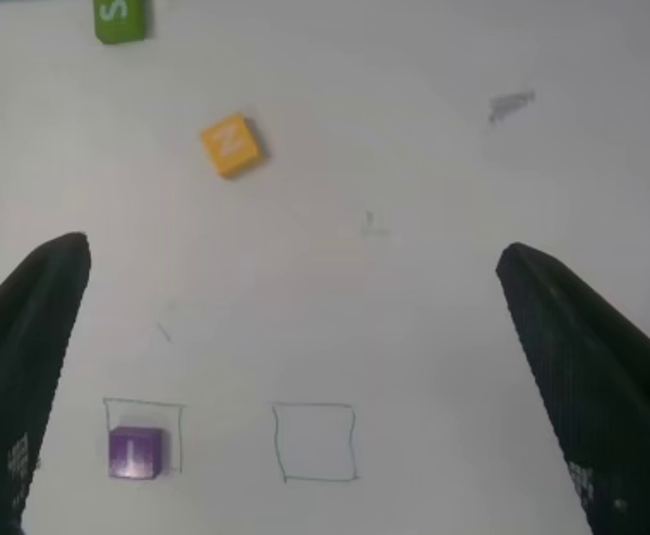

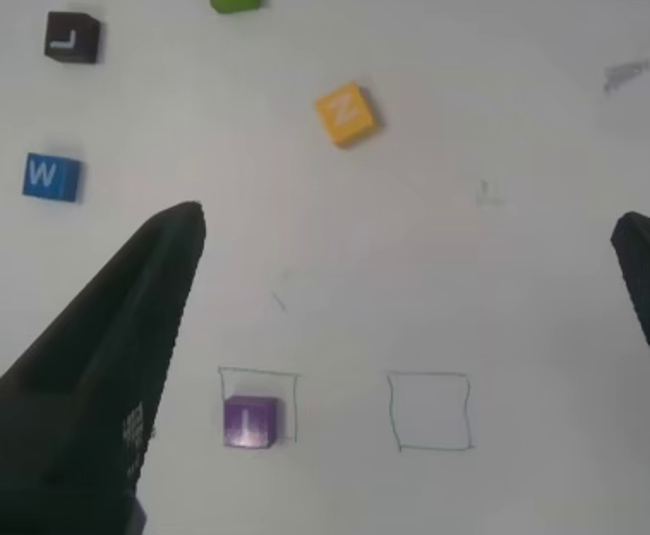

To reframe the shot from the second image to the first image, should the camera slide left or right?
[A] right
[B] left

A

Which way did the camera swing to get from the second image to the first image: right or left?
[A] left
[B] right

B

